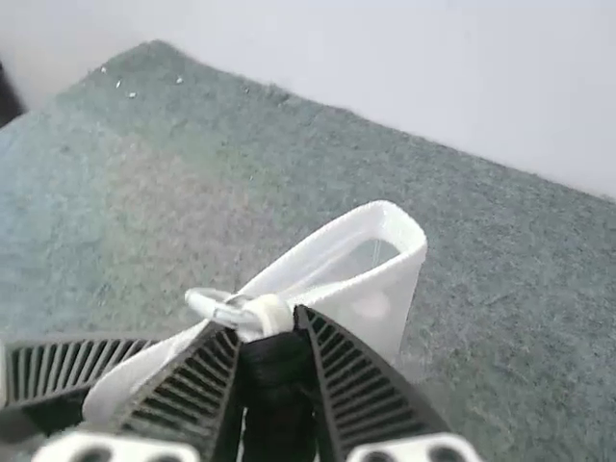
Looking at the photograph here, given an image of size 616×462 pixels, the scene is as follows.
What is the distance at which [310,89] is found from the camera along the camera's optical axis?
66.5 centimetres

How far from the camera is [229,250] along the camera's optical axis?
0.482 metres

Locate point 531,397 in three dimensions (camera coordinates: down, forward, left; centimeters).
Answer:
(13.7, 35.9, -17.8)

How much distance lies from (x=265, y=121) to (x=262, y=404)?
58.2 centimetres

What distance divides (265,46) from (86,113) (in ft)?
0.993

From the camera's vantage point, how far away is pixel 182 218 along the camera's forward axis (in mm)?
524

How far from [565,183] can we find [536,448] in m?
0.333

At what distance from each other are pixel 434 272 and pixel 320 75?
0.346 metres

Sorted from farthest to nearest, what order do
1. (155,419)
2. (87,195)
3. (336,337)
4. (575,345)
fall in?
(87,195), (575,345), (336,337), (155,419)

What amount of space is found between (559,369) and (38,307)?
499 millimetres

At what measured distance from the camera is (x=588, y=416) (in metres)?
0.349

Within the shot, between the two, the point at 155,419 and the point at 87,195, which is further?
the point at 87,195

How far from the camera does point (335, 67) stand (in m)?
0.609

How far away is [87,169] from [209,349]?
0.573 m

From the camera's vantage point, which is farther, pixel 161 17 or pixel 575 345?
pixel 161 17

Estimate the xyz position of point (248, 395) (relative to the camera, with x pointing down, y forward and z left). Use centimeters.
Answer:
(4.2, 11.2, 1.7)

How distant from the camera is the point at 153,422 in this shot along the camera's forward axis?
8.4 centimetres

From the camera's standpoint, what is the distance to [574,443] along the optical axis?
34.0 cm

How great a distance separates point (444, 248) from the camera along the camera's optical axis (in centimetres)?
47.1

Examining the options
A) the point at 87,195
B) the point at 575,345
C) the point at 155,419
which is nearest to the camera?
the point at 155,419

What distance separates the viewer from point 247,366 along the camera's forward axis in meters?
0.112

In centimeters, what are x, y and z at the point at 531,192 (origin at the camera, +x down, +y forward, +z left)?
(-4.7, 52.6, -26.0)

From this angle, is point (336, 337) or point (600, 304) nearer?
point (336, 337)
